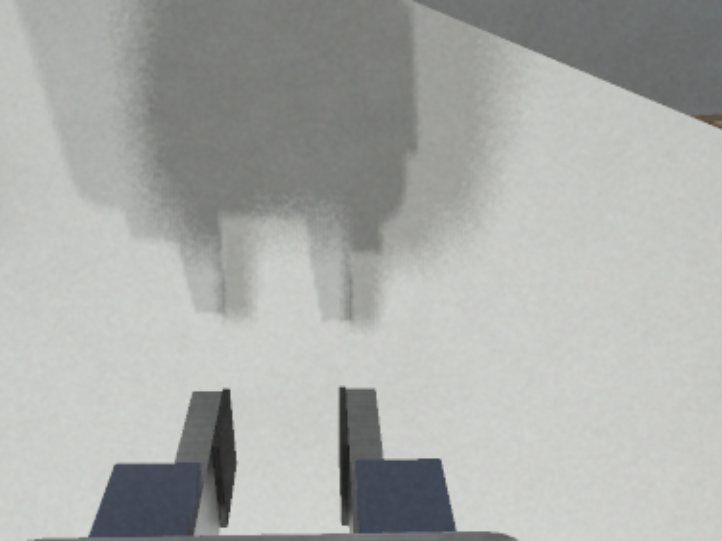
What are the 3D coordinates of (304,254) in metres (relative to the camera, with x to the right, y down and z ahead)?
(-0.016, -0.004, 0.197)

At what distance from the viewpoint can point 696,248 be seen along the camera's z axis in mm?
197

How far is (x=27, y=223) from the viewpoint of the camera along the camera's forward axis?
19.6cm

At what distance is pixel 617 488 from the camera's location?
203 mm

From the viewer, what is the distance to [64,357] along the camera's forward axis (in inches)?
7.87

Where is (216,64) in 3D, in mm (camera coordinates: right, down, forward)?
(-39, -56, 193)

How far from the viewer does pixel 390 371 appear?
0.200 m

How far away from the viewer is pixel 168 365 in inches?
7.87

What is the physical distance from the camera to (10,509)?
0.204 m

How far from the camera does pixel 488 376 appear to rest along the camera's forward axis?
0.656 feet

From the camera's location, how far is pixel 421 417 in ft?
0.660
